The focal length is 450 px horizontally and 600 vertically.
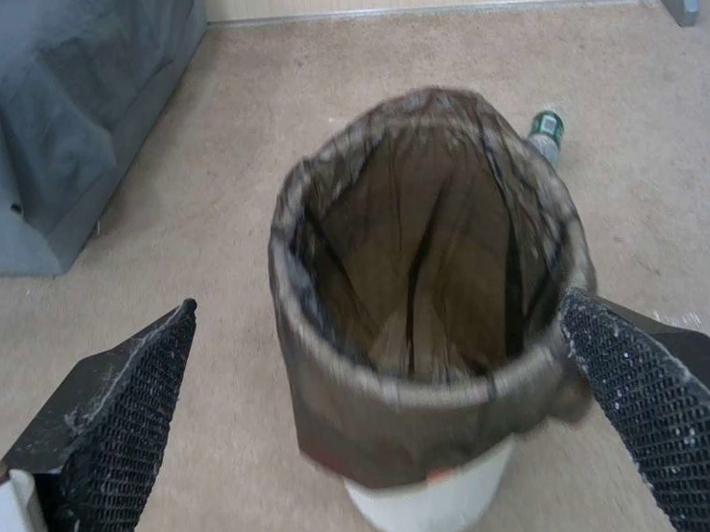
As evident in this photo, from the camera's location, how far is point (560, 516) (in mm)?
477

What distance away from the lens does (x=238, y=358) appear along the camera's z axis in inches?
25.77

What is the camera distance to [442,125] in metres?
0.463

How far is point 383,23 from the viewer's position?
48.58 inches

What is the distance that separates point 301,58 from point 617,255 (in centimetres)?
81.9

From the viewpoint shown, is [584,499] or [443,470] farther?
[584,499]

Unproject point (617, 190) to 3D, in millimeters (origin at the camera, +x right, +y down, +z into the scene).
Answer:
(440, -95, 764)

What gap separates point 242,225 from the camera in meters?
0.835

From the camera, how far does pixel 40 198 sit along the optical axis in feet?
2.231

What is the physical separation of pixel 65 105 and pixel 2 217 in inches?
7.02

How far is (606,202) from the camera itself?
0.748 metres

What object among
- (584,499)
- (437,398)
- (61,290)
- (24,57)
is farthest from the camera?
(61,290)

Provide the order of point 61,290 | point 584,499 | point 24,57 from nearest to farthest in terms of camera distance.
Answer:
1. point 584,499
2. point 24,57
3. point 61,290

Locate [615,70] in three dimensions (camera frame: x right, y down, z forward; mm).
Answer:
(559, -315, 979)

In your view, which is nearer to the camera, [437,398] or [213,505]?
[437,398]

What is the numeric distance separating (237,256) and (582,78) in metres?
0.777

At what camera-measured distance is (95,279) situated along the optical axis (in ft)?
2.556

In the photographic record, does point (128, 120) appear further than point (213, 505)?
Yes

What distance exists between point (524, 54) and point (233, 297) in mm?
792

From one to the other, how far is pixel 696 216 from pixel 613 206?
11.9cm

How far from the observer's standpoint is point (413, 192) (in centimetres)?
50.8

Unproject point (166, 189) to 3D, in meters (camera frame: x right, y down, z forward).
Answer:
(-0.386, -0.118, 0.910)

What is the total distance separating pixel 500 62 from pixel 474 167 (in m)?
0.680
